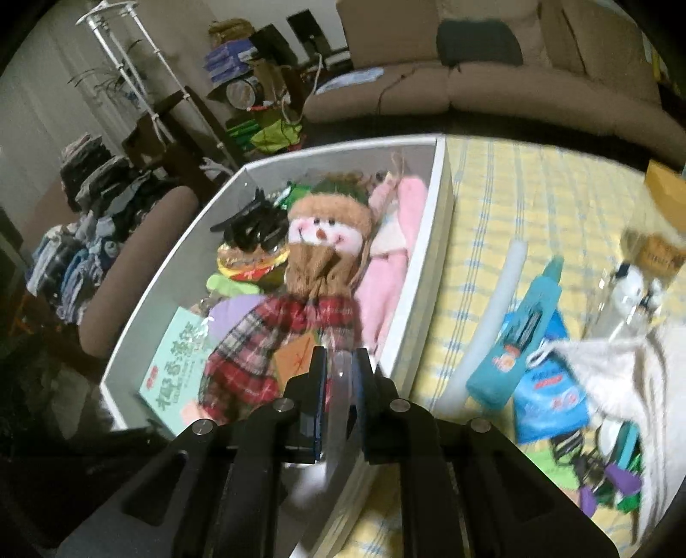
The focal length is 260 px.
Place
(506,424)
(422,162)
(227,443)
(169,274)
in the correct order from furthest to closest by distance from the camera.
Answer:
(169,274) > (422,162) > (506,424) > (227,443)

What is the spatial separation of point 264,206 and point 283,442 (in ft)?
0.988

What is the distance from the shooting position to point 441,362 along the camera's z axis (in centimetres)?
21.1

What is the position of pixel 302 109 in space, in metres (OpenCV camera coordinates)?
(-0.157, -0.799, 1.005)

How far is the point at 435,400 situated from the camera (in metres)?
0.194

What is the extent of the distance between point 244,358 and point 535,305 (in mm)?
238

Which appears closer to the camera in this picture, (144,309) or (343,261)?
(343,261)

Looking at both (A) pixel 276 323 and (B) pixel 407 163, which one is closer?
(A) pixel 276 323

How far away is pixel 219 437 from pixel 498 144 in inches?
20.10

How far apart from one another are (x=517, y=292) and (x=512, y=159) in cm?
25.2

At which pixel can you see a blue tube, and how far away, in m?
(519, 335), 0.170 m

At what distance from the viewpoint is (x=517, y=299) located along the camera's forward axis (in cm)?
20.8

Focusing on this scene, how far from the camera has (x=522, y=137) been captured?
63.0cm

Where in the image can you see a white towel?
(635,386)

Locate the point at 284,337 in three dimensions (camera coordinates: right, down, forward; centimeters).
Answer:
(-3.9, 3.9, 19.2)

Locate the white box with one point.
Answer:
(433,241)

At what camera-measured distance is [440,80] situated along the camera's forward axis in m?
0.668

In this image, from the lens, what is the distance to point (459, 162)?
1.156 ft

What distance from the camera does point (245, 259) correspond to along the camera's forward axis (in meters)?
0.312

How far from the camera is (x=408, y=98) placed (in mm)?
720

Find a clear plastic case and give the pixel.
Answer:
(340, 404)

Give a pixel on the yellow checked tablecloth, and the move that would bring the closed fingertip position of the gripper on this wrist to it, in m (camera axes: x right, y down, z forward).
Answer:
(515,180), offset (0.251, -0.183, 0.160)

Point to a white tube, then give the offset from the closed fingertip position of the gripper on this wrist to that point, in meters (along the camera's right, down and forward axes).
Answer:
(497, 301), offset (0.148, -0.021, 0.082)
